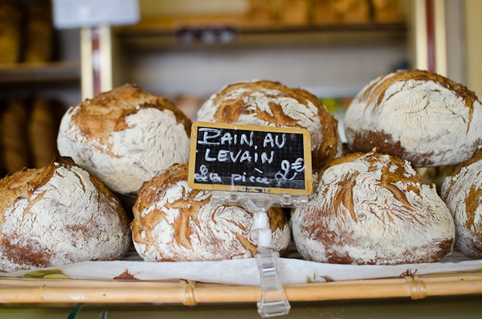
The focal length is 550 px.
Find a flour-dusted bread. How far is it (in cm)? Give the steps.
Location: (373, 214)
Endpoints: (294, 211), (453, 221)
Size in pixels = sqrt((453 - 294)^2 + (221 - 211)^2) = 159 px
Real size: about 15.3 cm
Distance = focal length * real size / size in pixels = 550 * 15.3 / 159 = 52.9 cm
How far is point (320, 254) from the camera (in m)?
0.543
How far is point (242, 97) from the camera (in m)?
0.620
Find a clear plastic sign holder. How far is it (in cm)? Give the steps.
Location: (264, 250)
Endpoints: (256, 194), (275, 314)
Size in pixels = sqrt((275 - 256)^2 + (314 - 194)^2) = 121 px
Real size: about 11.1 cm
Distance = focal length * real size / size in pixels = 550 * 11.1 / 121 = 50.5 cm
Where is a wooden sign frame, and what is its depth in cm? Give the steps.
Location: (249, 188)
Endpoints: (189, 154), (310, 164)
Size in pixels = sqrt((310 - 189)^2 + (164 - 154)^2) = 121 px
Real size: about 11.4 cm
Distance = focal length * real size / size in pixels = 550 * 11.4 / 121 = 51.8 cm
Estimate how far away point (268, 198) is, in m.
0.508
